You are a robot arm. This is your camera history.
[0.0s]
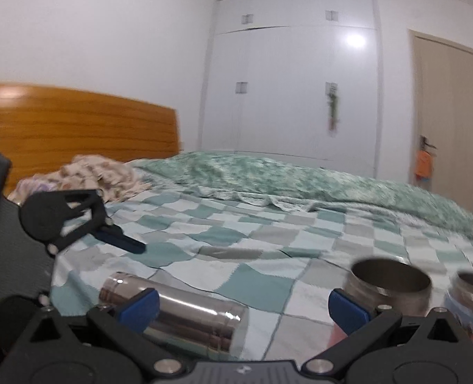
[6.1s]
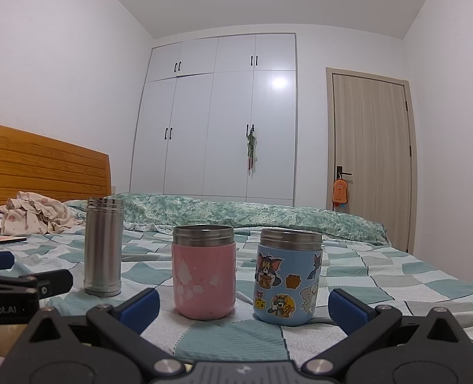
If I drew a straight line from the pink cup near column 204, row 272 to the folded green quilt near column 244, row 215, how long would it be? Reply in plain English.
The segment joining the pink cup near column 204, row 272 and the folded green quilt near column 244, row 215 has a length of 36.9 in.

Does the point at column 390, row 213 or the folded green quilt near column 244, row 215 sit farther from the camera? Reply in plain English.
Comparing how far the point at column 390, row 213 and the folded green quilt near column 244, row 215 are from the camera, the farther is the point at column 390, row 213.

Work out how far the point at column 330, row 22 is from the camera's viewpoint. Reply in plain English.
The point at column 330, row 22 is at a depth of 91.3 in.

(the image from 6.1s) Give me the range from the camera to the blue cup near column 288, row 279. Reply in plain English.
Along the camera's viewing axis, the blue cup near column 288, row 279 is 10.8 in out.

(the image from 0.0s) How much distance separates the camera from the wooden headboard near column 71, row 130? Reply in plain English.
The distance from the camera to the wooden headboard near column 71, row 130 is 49.3 in.

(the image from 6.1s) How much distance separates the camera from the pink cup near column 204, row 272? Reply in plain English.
The pink cup near column 204, row 272 has a depth from the camera of 11.3 in.

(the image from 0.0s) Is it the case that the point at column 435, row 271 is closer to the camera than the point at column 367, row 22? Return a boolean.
true

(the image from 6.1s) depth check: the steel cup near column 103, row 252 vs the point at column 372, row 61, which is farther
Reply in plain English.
Of the steel cup near column 103, row 252 and the point at column 372, row 61, the one farther from the camera is the point at column 372, row 61.

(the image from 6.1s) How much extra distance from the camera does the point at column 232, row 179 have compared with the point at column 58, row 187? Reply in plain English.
Seen from the camera, the point at column 232, row 179 lies further off than the point at column 58, row 187 by about 34.5 in.

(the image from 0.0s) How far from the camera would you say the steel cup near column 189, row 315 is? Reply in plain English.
Seen from the camera, the steel cup near column 189, row 315 lies at a depth of 7.4 in.

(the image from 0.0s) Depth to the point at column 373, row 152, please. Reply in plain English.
In camera coordinates, the point at column 373, row 152 has a depth of 76.4 in.

